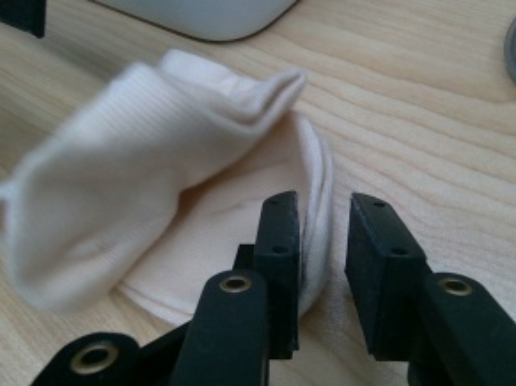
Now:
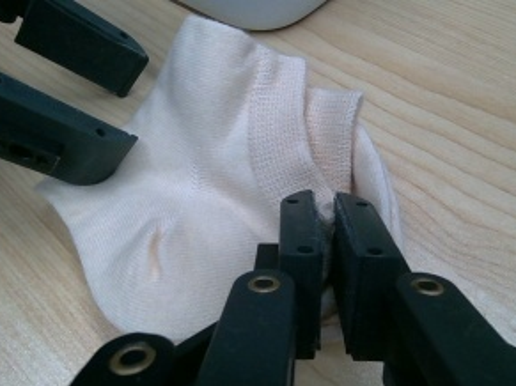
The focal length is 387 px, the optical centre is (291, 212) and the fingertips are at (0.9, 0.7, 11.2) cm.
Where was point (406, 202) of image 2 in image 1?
[373, 190]
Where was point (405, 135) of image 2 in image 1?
[371, 124]
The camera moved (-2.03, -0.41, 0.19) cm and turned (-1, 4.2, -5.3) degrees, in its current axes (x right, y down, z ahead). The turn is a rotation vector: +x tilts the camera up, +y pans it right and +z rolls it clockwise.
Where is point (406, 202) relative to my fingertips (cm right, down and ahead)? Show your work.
Match in image 1: (373, 190)
Lens distortion: small
Without the rotation = (373, 190) rotated by (1, -4.2, 5.3) degrees = (346, 190)
Disparity in x = 346 - 406 = -60 px
Pixels from centre = 346 - 291 = 55 px
Depth = (focal length × move right - pixels from centre × move ahead) / disparity = (387 × (-2.03) - 55 × 0.19) / (-60) = (-785.61 - 10.45) / (-60) = -796.06 / (-60) = 13.3 cm
Right of the camera = (x - centre x) × depth / focal length = (406 - 291) × 13.3 / 387 = 4.0 cm
Down from the camera = (y - centre y) × depth / focal length = (202 - 212) × 13.3 / 387 = -0.3 cm
From the fingertips = (right, down, depth) - fingertips = (4.0, -0.3, 13.3) - (0.9, 0.7, 11.2) = (3.1, -1.0, 2.1) cm
Would closing now pinch that exact spot? no
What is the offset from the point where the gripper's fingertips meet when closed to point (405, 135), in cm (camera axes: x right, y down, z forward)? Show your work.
Match in image 1: (371, 124)
Lens distortion: small
Without the rotation = (371, 124) rotated by (1, -4.2, 5.3) degrees = (350, 124)
Disparity in x = 350 - 405 = -55 px
Pixels from centre = 350 - 291 = 59 px
Depth = (focal length × move right - pixels from centre × move ahead) / disparity = (387 × (-2.03) - 59 × 0.19) / (-55) = (-785.61 - 11.21) / (-55) = -796.82 / (-55) = 14.5 cm
Right of the camera = (x - centre x) × depth / focal length = (405 - 291) × 14.5 / 387 = 4.3 cm
Down from the camera = (y - centre y) × depth / focal length = (135 - 212) × 14.5 / 387 = -2.9 cm
From the fingertips = (right, down, depth) - fingertips = (4.3, -2.9, 14.5) - (0.9, 0.7, 11.2) = (3.4, -3.6, 3.3) cm
Would closing now pinch that exact spot? no
